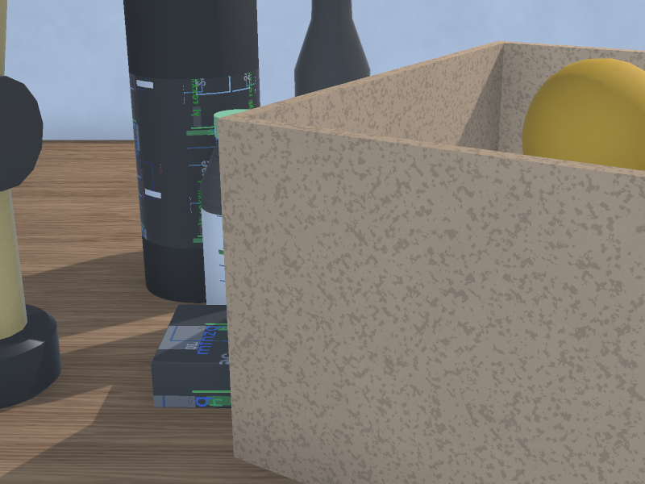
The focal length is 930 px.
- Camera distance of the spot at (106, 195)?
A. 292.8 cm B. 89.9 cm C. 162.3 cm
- B
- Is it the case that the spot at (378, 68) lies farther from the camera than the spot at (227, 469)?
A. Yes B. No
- A
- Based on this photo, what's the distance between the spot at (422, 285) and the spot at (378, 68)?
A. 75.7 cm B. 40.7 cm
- A
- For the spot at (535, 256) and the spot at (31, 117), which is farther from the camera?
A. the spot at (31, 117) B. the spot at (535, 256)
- A
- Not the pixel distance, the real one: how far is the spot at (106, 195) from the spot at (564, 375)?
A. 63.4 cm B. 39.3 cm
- A
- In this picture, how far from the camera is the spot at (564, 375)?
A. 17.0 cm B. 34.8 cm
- B
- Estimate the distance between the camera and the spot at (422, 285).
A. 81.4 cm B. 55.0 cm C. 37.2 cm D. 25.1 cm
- C
